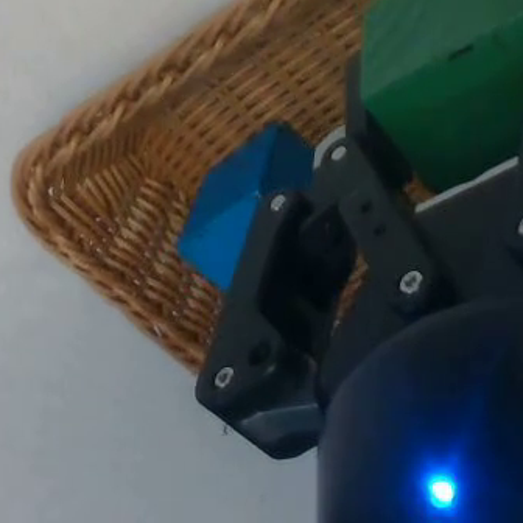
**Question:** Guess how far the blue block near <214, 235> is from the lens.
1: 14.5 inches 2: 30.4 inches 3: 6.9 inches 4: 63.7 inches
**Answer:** 1

